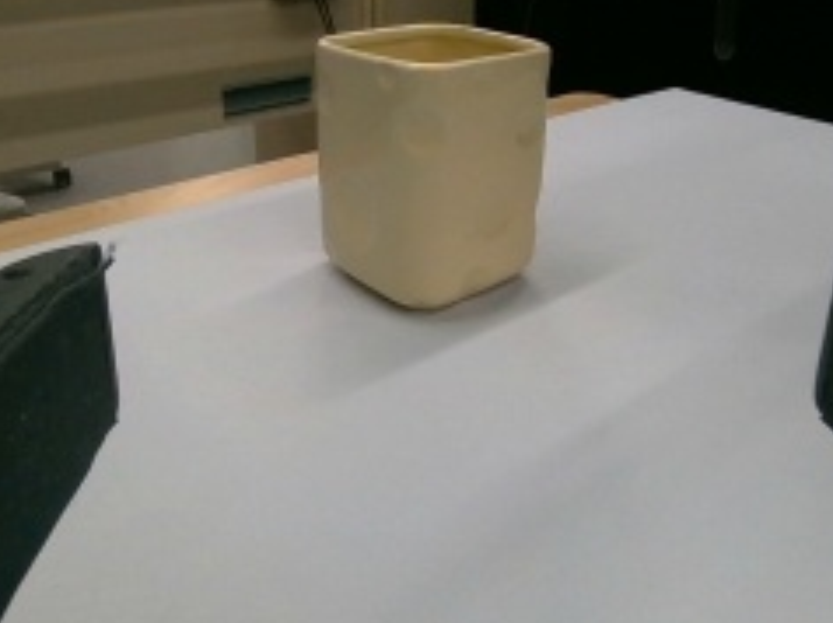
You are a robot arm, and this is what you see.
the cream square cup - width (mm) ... 96
